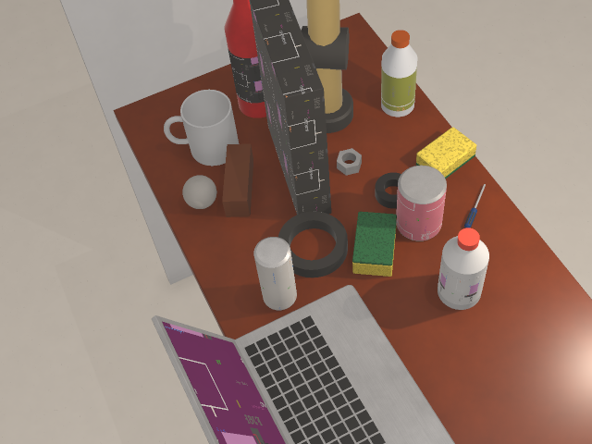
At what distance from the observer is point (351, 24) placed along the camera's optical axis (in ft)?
5.404

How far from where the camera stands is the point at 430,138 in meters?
1.471

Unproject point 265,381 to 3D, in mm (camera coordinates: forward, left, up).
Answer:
(1221, 44, -232)

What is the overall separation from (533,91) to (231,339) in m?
1.699

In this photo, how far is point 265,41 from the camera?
1.210m

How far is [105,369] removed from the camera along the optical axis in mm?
2181

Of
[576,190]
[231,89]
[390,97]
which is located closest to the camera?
[390,97]

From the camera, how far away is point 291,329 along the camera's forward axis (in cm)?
126.6

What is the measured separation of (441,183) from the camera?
1279 millimetres

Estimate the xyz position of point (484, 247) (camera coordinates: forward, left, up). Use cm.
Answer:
(120.2, -26.9, -3.6)

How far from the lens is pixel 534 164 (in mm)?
2456

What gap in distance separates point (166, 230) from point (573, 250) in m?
1.094

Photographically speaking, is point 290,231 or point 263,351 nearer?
point 263,351

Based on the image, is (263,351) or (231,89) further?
(231,89)

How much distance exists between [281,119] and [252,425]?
0.446 meters

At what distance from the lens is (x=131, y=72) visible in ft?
5.528

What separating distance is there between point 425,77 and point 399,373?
1638mm
